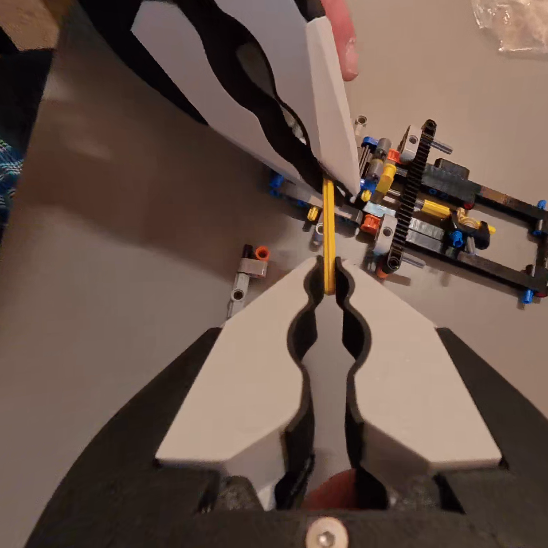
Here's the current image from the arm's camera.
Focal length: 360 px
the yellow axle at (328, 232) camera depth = 5.7 in.
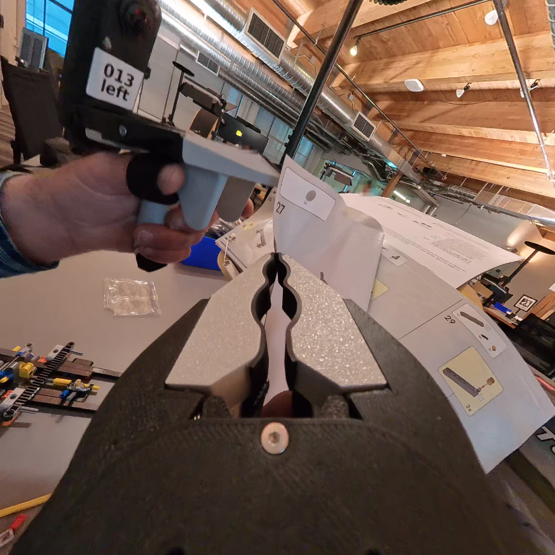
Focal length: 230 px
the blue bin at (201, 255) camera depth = 25.6 in.
